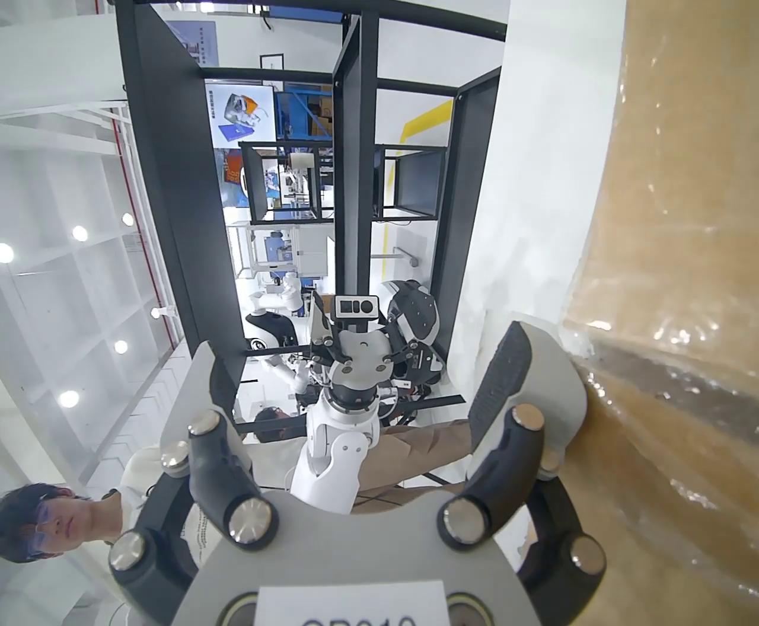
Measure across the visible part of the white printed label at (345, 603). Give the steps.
Actual span ≈ 3.0 cm
Edge pixels: (257, 603), (446, 603)
Apparent span = 446 - 257 = 189 px
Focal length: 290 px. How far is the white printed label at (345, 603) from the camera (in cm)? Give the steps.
Distance from the camera = focal length · actual span / apparent span = 290 · 3.0 / 189 = 4.6 cm
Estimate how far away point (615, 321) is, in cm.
7.6
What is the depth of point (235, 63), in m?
2.610
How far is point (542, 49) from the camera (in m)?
0.266
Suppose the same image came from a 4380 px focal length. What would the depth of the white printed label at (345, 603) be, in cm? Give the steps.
Distance from the camera = focal length · actual span / apparent span = 4380 · 3.0 / 189 = 69.5 cm
